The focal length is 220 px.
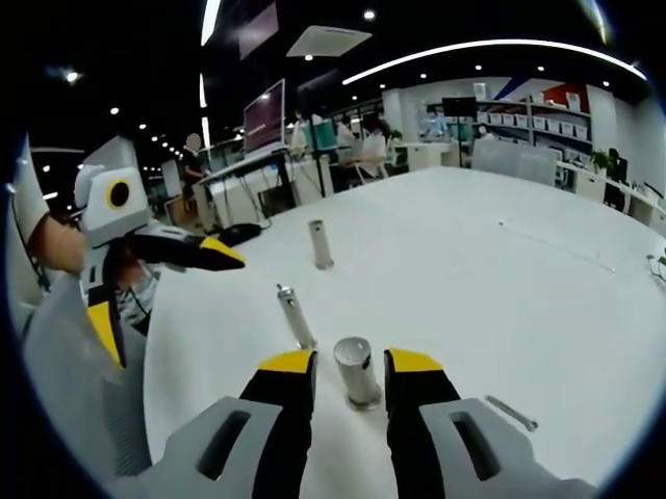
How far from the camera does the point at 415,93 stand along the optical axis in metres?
4.480

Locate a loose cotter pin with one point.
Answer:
[511,411]

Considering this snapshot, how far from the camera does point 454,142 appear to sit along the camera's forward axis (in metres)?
3.386

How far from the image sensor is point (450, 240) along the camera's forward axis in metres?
0.315

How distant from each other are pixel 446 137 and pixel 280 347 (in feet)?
16.017

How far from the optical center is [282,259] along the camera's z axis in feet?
1.131

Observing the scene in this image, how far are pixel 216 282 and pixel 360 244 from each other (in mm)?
241

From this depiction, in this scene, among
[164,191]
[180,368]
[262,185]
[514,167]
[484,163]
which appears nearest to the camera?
[180,368]

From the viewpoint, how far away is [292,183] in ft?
6.648

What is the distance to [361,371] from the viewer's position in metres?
0.100

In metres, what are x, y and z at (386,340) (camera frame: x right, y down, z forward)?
(0.037, 0.076, 0.180)

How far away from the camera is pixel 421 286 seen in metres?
0.236

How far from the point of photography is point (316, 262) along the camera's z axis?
302mm

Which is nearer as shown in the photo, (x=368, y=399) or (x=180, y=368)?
(x=368, y=399)

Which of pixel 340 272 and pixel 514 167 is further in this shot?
pixel 514 167

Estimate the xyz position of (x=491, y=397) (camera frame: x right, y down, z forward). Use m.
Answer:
(0.106, 0.104, 0.107)

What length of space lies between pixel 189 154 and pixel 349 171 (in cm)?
260.9

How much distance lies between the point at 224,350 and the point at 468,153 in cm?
481.8
